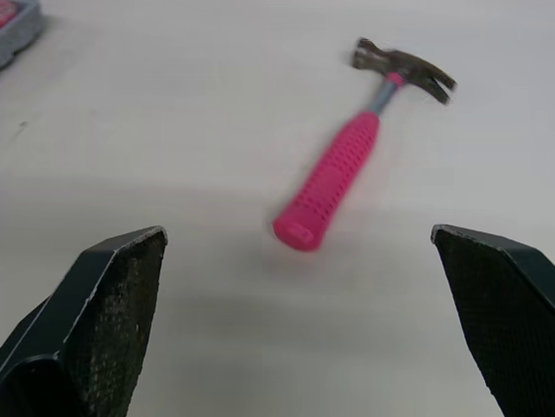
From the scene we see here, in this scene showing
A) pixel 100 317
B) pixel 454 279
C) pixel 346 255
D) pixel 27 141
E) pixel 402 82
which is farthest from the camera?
pixel 402 82

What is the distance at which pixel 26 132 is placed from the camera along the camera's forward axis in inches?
8.27

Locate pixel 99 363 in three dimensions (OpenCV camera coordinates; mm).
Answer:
(-29, 25, 61)

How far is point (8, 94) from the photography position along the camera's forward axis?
229 mm

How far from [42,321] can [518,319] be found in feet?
0.260

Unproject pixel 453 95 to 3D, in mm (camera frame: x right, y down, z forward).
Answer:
(115, -74, 260)

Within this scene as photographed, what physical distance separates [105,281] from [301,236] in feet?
0.375

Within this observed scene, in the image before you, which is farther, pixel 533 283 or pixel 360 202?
pixel 360 202

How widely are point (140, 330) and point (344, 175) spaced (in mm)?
140

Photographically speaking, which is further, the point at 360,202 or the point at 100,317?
the point at 360,202

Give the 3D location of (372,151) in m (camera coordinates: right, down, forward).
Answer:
(0.052, -0.032, 0.217)

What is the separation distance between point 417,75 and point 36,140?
23.6 cm

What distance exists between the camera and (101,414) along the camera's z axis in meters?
0.061

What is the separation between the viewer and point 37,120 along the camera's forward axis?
0.710 ft

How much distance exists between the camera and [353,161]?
205 mm

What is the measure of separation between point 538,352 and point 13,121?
255 millimetres

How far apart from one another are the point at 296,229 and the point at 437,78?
16.3 centimetres

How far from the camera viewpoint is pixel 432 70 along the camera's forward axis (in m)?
0.261

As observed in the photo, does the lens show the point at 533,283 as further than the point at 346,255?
No

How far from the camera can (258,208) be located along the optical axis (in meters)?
0.187

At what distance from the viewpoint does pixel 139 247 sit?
0.081 meters

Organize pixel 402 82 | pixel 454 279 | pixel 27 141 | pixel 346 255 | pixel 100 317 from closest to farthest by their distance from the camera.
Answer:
pixel 100 317 < pixel 454 279 < pixel 346 255 < pixel 27 141 < pixel 402 82

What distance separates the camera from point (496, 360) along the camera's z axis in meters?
0.076
